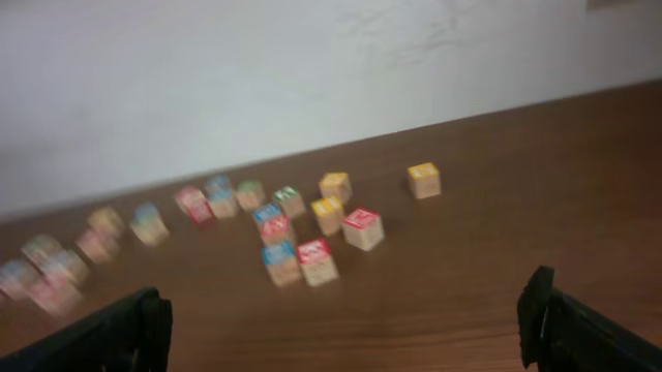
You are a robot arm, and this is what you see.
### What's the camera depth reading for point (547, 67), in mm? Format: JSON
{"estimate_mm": 538}

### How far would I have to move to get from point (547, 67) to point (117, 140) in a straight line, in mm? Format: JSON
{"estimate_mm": 787}

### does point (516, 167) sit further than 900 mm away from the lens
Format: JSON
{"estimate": false}

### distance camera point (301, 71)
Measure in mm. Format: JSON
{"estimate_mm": 570}

